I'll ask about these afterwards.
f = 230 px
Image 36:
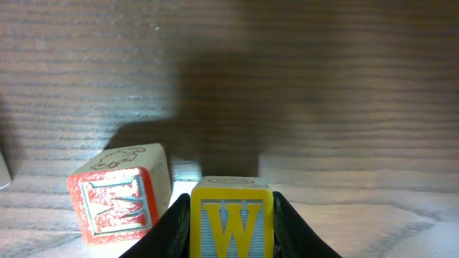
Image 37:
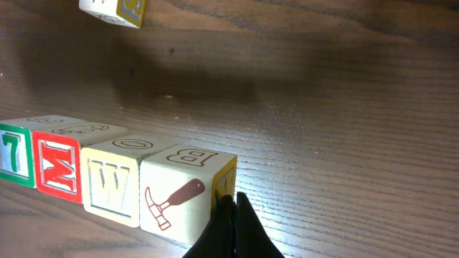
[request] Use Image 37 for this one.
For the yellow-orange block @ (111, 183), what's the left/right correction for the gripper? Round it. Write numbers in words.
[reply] Five centimetres to the left.
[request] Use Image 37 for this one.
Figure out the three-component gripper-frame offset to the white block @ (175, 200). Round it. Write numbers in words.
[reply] Two centimetres to the left, one centimetre up and zero centimetres back.
